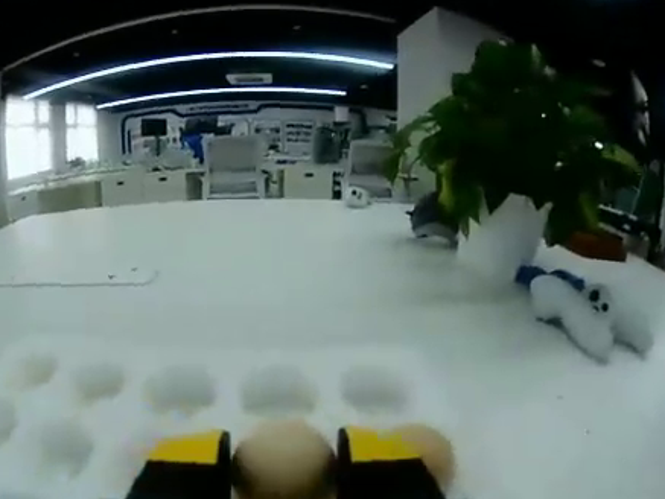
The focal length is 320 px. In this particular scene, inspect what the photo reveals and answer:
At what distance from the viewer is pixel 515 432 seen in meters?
0.16

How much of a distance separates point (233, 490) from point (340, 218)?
2.176ft

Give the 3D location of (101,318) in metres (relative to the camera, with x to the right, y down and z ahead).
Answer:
(-0.221, 0.063, 0.243)

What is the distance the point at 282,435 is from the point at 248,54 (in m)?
5.04

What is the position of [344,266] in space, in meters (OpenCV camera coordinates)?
(0.016, 0.023, 0.425)

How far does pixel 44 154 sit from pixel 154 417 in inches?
247.64

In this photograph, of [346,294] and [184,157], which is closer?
[346,294]

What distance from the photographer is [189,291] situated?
320 millimetres

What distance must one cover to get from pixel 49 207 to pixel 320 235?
10.257ft

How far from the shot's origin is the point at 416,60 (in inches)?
116.76

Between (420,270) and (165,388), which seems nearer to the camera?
(165,388)

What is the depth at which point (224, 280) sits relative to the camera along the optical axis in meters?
0.35

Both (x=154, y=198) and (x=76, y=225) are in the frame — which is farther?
(x=154, y=198)

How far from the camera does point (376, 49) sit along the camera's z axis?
4.13 meters

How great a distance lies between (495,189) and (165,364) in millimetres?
384

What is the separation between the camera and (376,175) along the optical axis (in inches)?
102.09

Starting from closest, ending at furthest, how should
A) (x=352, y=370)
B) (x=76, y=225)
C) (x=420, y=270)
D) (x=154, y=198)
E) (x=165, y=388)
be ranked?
(x=165, y=388)
(x=352, y=370)
(x=420, y=270)
(x=76, y=225)
(x=154, y=198)

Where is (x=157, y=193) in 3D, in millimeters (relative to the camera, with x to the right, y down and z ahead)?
(-1368, -474, 2239)

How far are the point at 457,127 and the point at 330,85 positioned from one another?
6.12 metres

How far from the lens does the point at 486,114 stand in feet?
1.10

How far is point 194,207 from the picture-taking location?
2.588ft

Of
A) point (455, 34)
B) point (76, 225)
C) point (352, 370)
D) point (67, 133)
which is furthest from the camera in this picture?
point (67, 133)

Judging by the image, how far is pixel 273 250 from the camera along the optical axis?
476 millimetres
